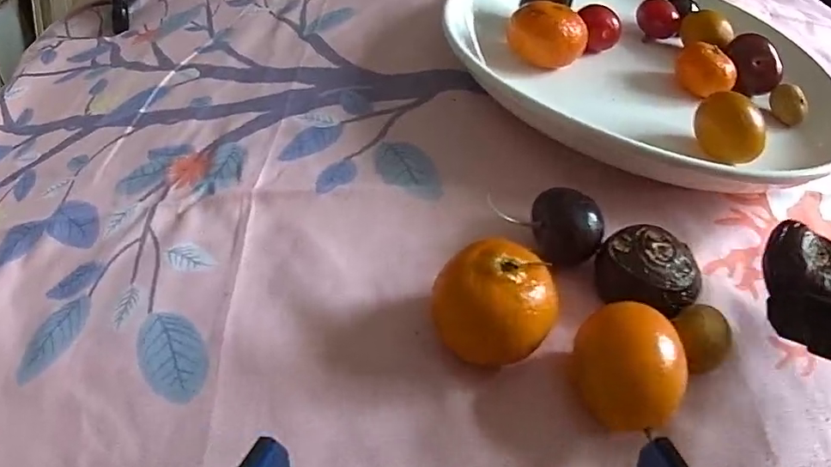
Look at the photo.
(1) If you set aside whichever of the red fruit located at [601, 21] and the orange located at [496, 293] is farther from the camera, is the red fruit located at [601, 21] what remains?
Solution: no
(2) Is it untrue that the dark brown round fruit located at [649, 265] is not left of the orange located at [496, 293]?
Solution: no
(3) If a printer prints this photo starting from its top edge, which of the orange located at [496, 293] or the red fruit located at [601, 21] gets printed first?
Solution: the red fruit
(4) Want the white plate located at [615, 106] closer to the image centre? Push it from which side, right or left?
Solution: right
(5) In a mirrored copy of this image, which would be further right, the dark brown round fruit located at [649, 265] or the orange located at [496, 293]?
Solution: the orange
(6) If y counts upward from the bottom of the image, does max(y of the dark brown round fruit located at [649, 265], y of the red fruit located at [601, 21]) equal the y of the dark brown round fruit located at [649, 265]?
Solution: no
